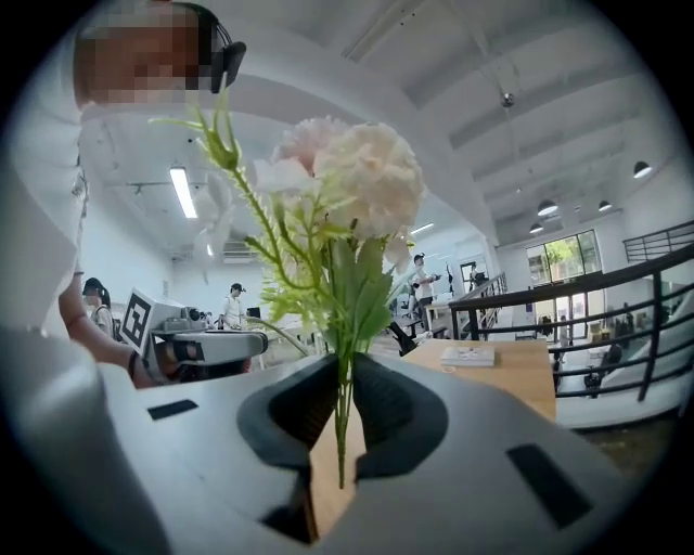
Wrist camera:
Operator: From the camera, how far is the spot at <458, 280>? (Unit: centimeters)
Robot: Maybe 488.3 cm.
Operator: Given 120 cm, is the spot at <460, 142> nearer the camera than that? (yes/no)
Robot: No
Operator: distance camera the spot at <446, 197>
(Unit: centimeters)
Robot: It's roughly 180.0 cm from the lens.
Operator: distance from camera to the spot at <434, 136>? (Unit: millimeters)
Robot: The camera is 2105 mm from the spot at <434, 136>.
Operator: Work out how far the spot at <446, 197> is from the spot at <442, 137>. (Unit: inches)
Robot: My estimate is 64.1 in.
